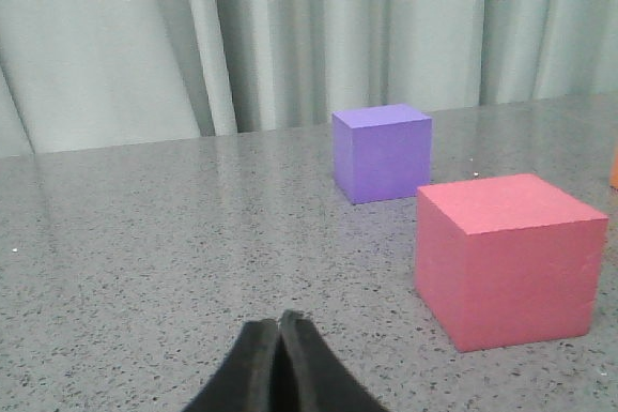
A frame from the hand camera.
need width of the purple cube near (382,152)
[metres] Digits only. 0.083
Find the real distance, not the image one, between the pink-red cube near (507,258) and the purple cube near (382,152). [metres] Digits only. 0.184
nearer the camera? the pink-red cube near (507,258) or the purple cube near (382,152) pink-red cube
